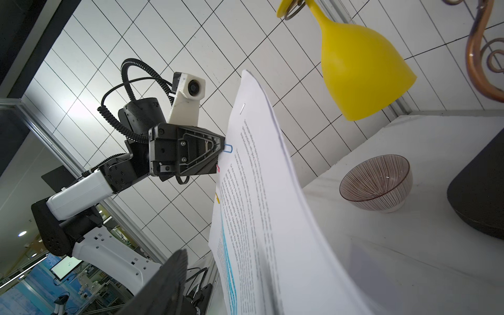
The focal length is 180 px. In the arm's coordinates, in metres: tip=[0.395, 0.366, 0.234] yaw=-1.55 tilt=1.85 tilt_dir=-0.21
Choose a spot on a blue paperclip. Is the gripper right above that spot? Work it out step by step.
Blue paperclip: at (229, 149)
Spot straight below the gripper: (264, 281)
Error right in the picture ≈ 0.014 m, ignoring height (the point only appears left of the landing spot because of the viewpoint)
Error up in the picture ≈ 0.113 m
Picture right, in the arm's axes = (cos(yaw), sin(yaw)) = (cos(-1.55), sin(-1.55)) = (0.021, -1.000)
Picture up, in the arm's axes = (-sin(yaw), cos(yaw)) = (1.000, 0.021)
Move = error right · picture right + error up · picture up = 0.014 · (0.021, -1.000) + 0.113 · (1.000, 0.021) = (0.113, -0.012) m
New position = tip + move = (0.395, 0.366) + (0.113, -0.012) = (0.508, 0.354) m
Distance to move = √(0.113² + (-0.012)²) = 0.114 m
Lined up (within 0.02 m)? 0.114 ≥ 0.02, so no
